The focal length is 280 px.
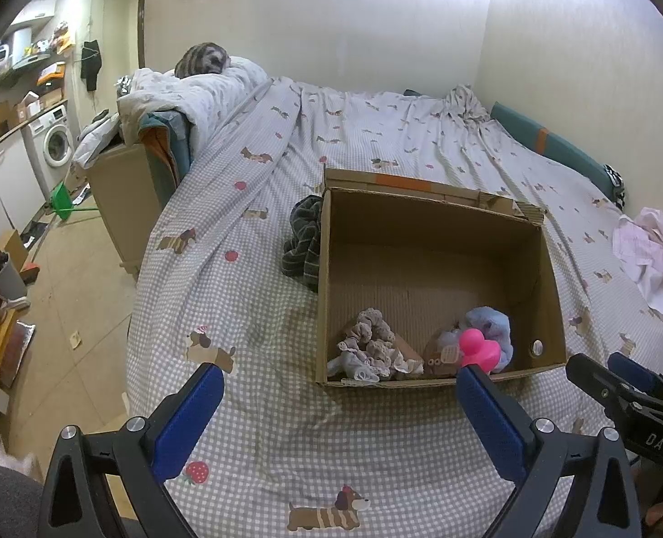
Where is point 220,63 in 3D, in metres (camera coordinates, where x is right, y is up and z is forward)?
(-0.415, 0.766, 0.768)

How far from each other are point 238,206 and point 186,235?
11.4cm

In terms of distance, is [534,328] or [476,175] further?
[476,175]

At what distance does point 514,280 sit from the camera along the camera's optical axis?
0.341 metres

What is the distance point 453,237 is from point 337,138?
24.04 inches

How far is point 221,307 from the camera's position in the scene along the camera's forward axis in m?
0.332

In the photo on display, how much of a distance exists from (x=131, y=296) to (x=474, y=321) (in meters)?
1.143

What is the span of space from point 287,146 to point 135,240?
590 mm

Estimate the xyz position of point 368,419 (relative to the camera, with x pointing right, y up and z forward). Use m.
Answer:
(0.035, -0.147, 0.244)

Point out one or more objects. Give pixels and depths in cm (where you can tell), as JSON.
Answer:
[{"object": "beige lacy cloth", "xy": [373, 346], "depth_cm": 27.8}, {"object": "open cardboard box", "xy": [439, 201], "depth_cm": 27.6}, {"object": "folded duvet", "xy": [193, 93]}, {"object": "pink garment", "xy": [656, 256]}, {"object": "pink rubber duck", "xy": [477, 346], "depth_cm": 25.1}, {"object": "washing machine", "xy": [55, 145]}]

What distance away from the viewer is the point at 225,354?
28.5 cm

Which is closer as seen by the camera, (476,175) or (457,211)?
(457,211)

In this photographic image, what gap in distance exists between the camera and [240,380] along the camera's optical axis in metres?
0.264

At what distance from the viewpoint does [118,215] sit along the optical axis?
2.269ft

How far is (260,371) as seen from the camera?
0.891 ft

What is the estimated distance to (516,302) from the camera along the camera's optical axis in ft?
1.093

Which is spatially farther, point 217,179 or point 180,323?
point 217,179

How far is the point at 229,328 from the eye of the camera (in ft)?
1.030
